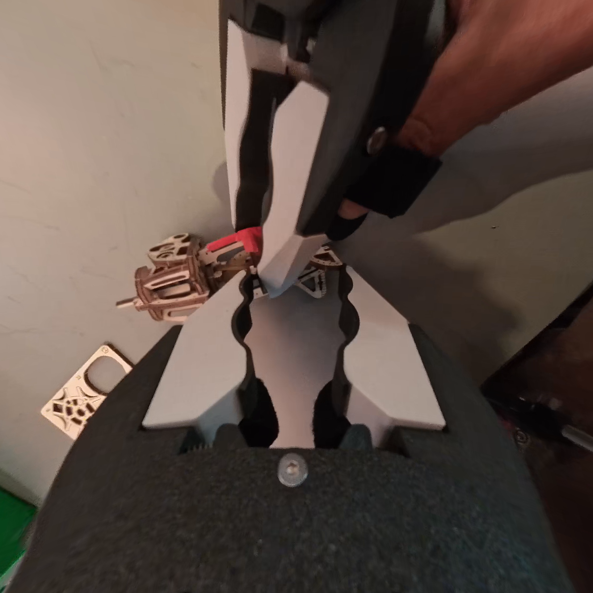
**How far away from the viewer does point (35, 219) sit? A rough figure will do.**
7 in.

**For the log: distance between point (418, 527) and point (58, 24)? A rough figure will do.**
11 in.

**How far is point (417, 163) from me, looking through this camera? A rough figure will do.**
3 in.

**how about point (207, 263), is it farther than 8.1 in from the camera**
No.

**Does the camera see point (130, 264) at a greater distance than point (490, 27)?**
Yes.

